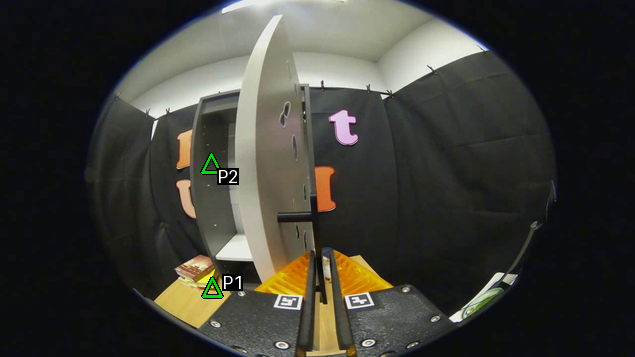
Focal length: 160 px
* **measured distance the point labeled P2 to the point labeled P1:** 0.648 meters
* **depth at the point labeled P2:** 0.462 meters
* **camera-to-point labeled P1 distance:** 0.471 meters
